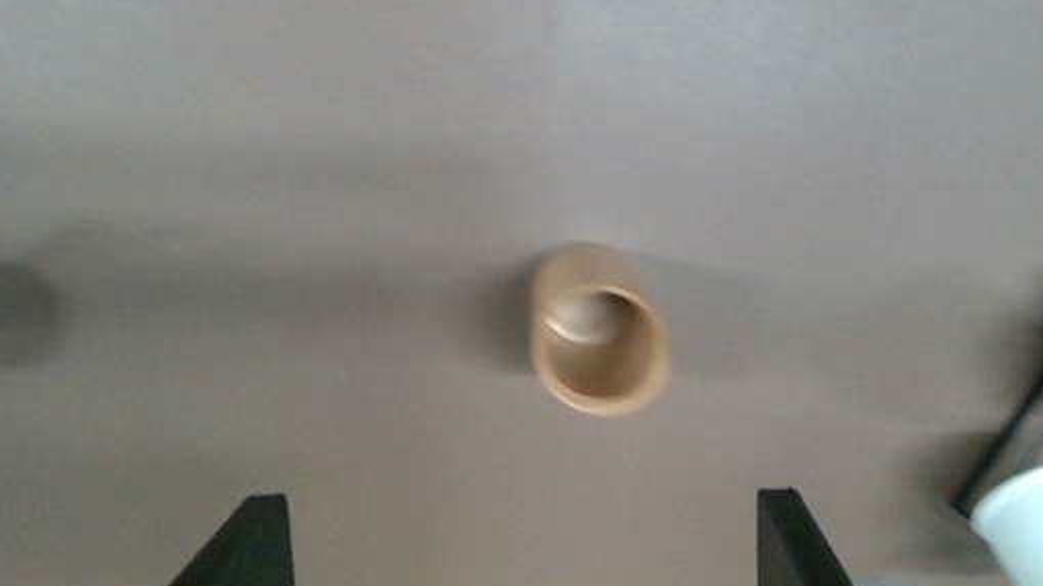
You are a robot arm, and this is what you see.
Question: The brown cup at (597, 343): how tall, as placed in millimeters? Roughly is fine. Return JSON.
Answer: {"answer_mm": 118}

